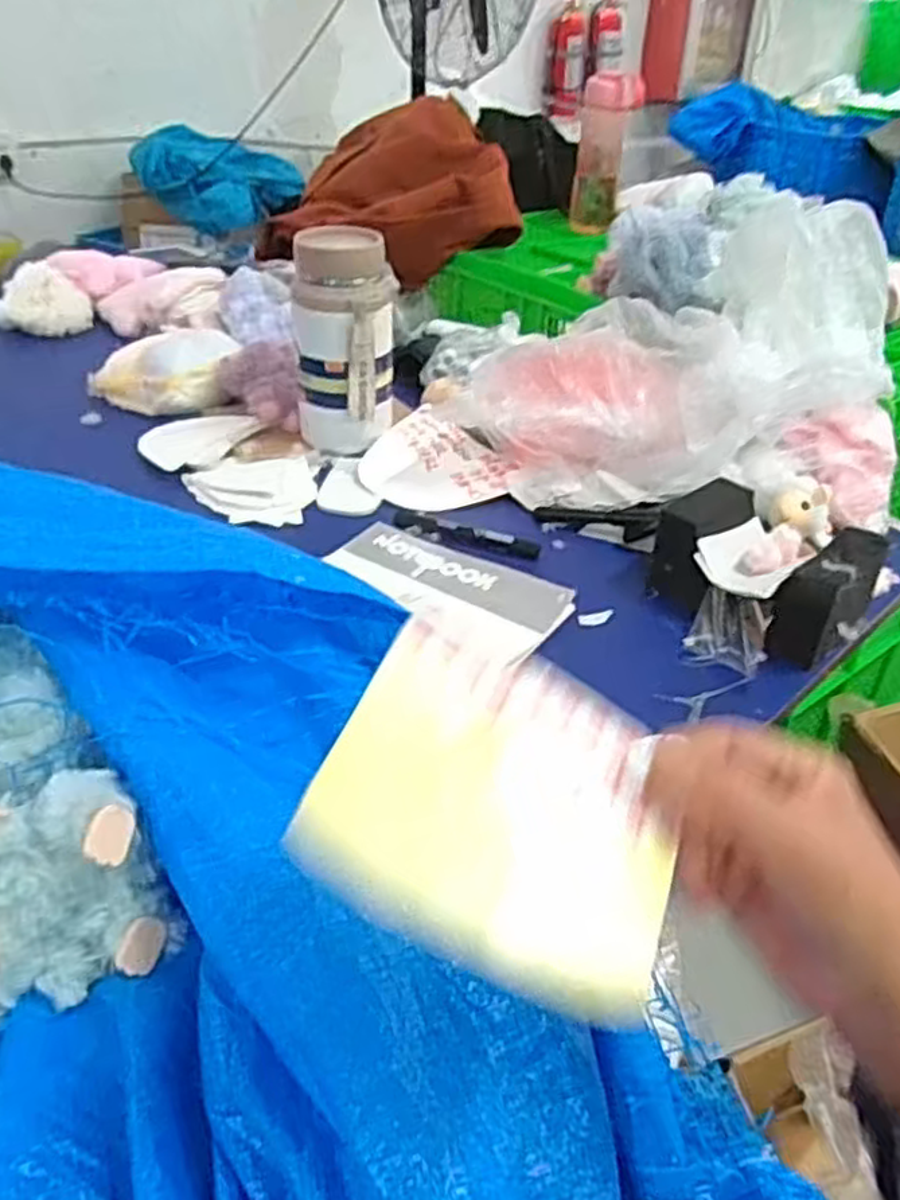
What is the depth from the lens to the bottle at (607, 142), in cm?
135.1
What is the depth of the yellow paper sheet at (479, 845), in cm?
29.9
